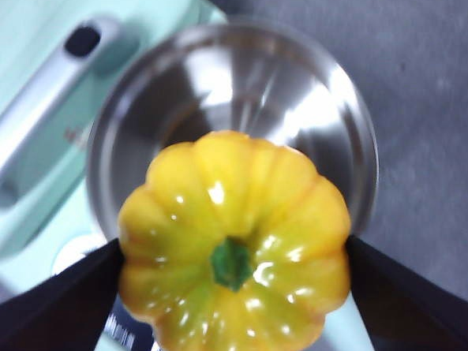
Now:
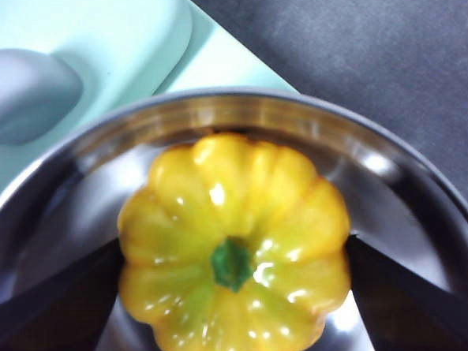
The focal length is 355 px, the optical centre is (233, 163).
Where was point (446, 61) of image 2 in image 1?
[368, 36]
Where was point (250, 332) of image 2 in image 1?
moved
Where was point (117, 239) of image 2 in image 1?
on the gripper
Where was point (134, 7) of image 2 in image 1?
out of view
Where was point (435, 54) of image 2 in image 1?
[361, 32]
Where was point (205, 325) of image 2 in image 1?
moved
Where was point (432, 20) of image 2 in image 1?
[358, 10]
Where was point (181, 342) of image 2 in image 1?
moved
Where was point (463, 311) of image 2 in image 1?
on the gripper
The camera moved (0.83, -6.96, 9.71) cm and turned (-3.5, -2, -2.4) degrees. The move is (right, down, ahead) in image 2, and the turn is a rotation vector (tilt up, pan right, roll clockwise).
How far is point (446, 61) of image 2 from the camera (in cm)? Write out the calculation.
Same point in image 1: (368, 36)
Lens distortion: small
With the camera's turn undone = (368, 36) rotated by (3.5, 2, 2.4) degrees = (392, 15)
Disparity in x = 392 - 446 = -54 px
Pixels from centre = 392 - 233 = 159 px
Depth = (focal length · move right - pixels from centre · move ahead) / disparity = (355 · 0.83 - 159 · 9.71) / (-54) = (294.65 - 1543.89) / (-54) = -1249.24 / (-54) = 23.1 cm
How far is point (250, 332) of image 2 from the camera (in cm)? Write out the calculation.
Same point in image 1: it moved, so can't triangulate
Depth by eye ≈ 9.1 cm
